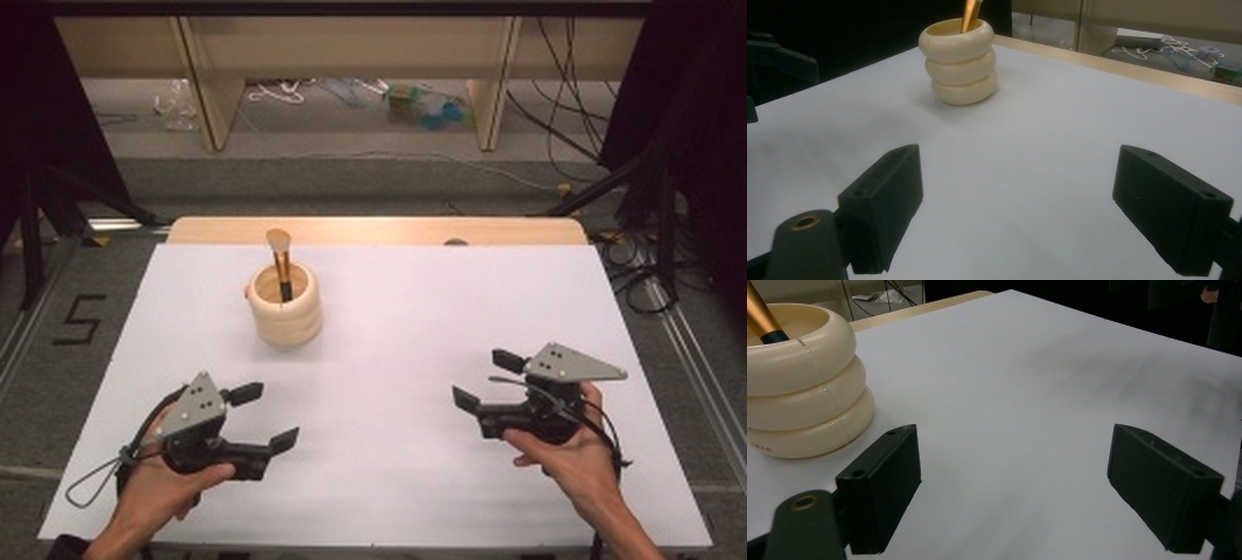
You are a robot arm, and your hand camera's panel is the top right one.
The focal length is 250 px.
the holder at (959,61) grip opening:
9.5 centimeters
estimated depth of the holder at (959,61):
32.9 centimeters
